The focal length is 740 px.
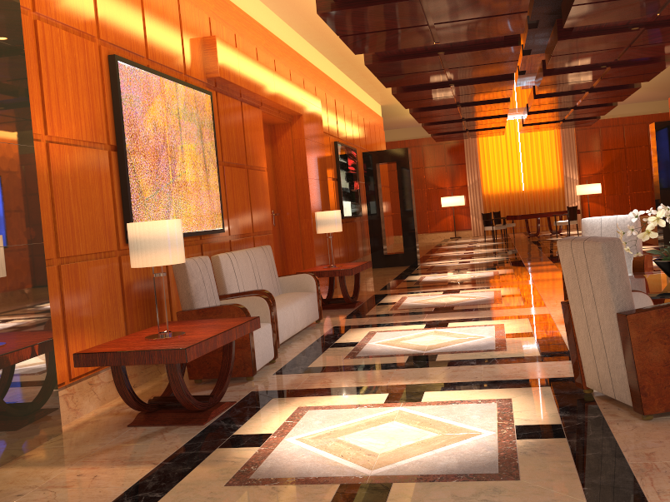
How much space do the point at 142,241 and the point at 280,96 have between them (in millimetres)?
5647

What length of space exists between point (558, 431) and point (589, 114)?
17104 millimetres

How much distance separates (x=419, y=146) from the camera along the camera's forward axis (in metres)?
26.9

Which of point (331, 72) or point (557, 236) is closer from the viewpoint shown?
point (331, 72)

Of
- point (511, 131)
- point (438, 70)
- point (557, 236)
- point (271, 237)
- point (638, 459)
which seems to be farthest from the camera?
point (511, 131)

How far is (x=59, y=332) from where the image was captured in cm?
481

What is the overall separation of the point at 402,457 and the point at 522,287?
679 cm

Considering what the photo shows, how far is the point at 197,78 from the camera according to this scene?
291 inches

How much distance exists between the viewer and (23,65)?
454cm

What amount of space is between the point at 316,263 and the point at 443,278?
8.01ft

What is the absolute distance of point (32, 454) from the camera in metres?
4.28

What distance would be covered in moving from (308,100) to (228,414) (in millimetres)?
7419

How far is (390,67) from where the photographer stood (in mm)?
10624

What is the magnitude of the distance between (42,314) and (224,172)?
367cm

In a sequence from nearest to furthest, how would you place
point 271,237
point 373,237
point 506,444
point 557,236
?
1. point 506,444
2. point 271,237
3. point 373,237
4. point 557,236

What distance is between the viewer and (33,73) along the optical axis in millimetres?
4730

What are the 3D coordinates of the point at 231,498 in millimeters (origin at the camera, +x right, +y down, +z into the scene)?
(-457, 1093, 3306)

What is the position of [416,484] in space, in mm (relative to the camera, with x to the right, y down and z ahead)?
(356, 1023, 3246)

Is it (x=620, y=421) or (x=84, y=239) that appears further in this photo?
(x=84, y=239)

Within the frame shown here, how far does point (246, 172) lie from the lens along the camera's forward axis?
8.66 m

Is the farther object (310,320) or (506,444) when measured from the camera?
(310,320)

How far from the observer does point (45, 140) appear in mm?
4843

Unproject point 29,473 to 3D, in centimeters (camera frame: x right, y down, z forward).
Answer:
(-160, 116, 394)
